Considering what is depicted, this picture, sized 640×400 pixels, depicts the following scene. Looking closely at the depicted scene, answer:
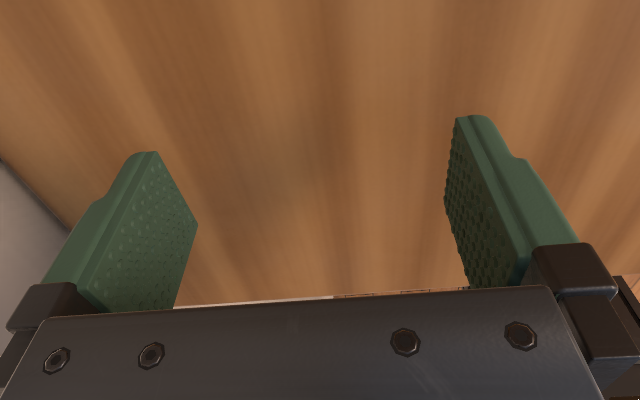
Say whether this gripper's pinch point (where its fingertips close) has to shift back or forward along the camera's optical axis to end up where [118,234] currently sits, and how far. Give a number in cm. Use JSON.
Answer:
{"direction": "back", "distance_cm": 3.2}

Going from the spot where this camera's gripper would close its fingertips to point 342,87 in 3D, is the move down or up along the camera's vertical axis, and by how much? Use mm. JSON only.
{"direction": "up", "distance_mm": 36}

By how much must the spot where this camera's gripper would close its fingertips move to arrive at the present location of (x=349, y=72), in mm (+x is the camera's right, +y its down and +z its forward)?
(15, -41, 11)

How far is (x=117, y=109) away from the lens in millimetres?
154

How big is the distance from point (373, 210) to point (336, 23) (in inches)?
3.84

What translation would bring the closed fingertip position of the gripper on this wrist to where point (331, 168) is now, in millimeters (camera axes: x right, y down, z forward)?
(9, -7, 45)

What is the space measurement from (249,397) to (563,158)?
17.5 cm

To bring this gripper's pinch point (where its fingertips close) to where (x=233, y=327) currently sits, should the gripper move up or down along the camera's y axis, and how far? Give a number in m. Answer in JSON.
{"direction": "down", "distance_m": 0.030}

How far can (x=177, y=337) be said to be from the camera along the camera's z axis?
6.6 cm

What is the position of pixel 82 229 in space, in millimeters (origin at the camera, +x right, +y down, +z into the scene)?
(-63, 8, 99)

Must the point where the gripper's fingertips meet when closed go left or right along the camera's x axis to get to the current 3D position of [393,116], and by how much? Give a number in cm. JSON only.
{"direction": "right", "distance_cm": 3.4}

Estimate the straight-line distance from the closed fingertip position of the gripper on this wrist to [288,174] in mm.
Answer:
50

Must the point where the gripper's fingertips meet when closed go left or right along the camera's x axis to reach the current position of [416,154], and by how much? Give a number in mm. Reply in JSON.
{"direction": "right", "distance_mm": 48}

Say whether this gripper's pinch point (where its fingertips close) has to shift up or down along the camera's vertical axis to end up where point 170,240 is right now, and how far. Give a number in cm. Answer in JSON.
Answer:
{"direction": "down", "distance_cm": 2.1}

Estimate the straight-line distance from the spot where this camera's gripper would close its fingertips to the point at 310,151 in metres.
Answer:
0.041

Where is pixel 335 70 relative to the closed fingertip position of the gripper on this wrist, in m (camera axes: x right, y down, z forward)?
(0.010, -0.041, 0.011)

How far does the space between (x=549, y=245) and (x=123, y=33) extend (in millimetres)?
145

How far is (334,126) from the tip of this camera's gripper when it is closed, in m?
0.038

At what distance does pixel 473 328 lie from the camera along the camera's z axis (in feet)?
0.198

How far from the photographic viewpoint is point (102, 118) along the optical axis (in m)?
0.157
